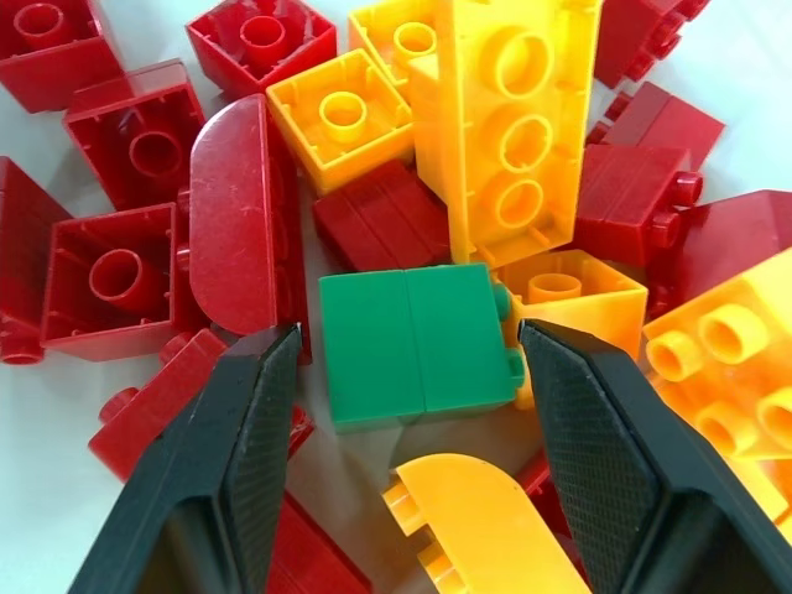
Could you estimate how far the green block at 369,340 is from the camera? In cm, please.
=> approximately 10.4 centimeters
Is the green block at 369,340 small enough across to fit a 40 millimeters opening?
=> yep
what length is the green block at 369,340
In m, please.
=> approximately 0.032 meters
